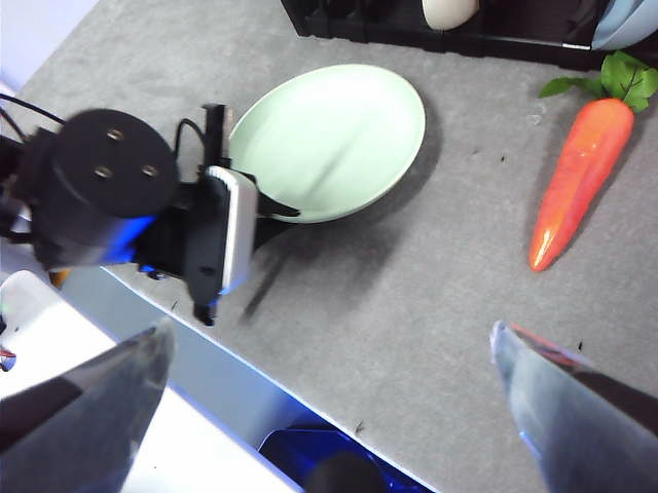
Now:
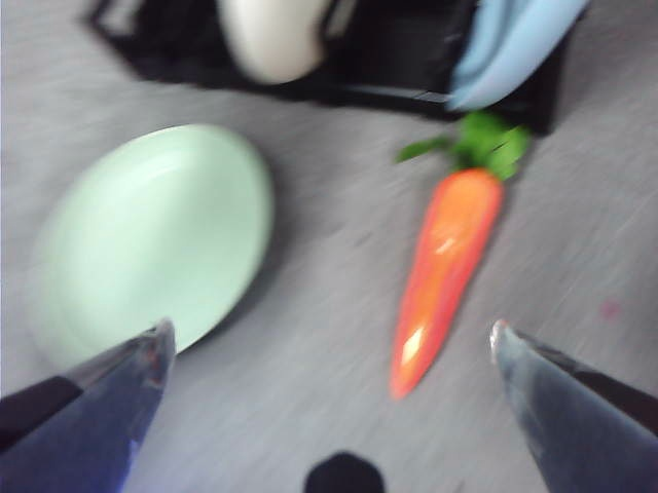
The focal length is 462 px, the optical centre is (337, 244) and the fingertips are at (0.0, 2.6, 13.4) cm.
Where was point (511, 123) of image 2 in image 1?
[647, 65]
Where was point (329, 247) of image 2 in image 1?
[471, 164]
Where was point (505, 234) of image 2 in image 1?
[633, 159]
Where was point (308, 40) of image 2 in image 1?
out of view
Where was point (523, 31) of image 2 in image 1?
out of view
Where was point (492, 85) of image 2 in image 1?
[633, 28]
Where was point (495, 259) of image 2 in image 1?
[625, 176]
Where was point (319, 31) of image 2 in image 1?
out of view
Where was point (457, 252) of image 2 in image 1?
[592, 165]
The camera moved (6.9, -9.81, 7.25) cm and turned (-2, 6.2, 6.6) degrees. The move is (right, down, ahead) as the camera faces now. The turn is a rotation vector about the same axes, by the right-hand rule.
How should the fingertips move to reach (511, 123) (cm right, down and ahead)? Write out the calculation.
In image 1: (647, 65)
Lens distortion: small
Corrected for the turn = (647, 65) rotated by (2, -6.2, -6.6) degrees = (561, 27)
Shift in y = 27 − 123 = -96 px
Pixels from centre = 27 − 244 = -217 px
Depth = (focal length × move down − pixels from centre × move ahead) ÷ shift = (462 × (-9.81) − (-217) × 7.25) ÷ (-96) = (-4532.22 − (-1573.25)) ÷ (-96) = -2958.97 ÷ (-96) = 30.8 cm
Right of the camera = (x − centre x) × depth ÷ focal length = (511 − 337) × 30.8 ÷ 462 = 11.6 cm
Down from the camera = (y − centre y) × depth ÷ focal length = (123 − 244) × 30.8 ÷ 462 = -8.1 cm
Offset = (right, down, depth) − fingertips = (11.6, -8.1, 30.8) − (0.0, 2.6, 13.4) = (11.6, -10.7, 17.4) cm
Between the fingers? no
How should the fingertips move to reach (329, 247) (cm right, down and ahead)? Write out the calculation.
In image 1: (471, 164)
Lens distortion: small
Corrected for the turn = (471, 164) rotated by (2, -6.2, -6.6) degrees = (408, 138)
Shift in y = 138 − 247 = -109 px
Pixels from centre = 138 − 244 = -106 px
Depth = (focal length × move down − pixels from centre × move ahead) ÷ shift = (462 × (-9.81) − (-106) × 7.25) ÷ (-109) = (-4532.22 − (-768.5)) ÷ (-109) = -3763.72 ÷ (-109) = 34.5 cm
Right of the camera = (x − centre x) × depth ÷ focal length = (329 − 337) × 34.5 ÷ 462 = -0.6 cm
Down from the camera = (y − centre y) × depth ÷ focal length = (247 − 244) × 34.5 ÷ 462 = 0.2 cm
Offset = (right, down, depth) − fingertips = (-0.6, 0.2, 34.5) − (0.0, 2.6, 13.4) = (-0.6, -2.4, 21.1) cm
Between the fingers? no
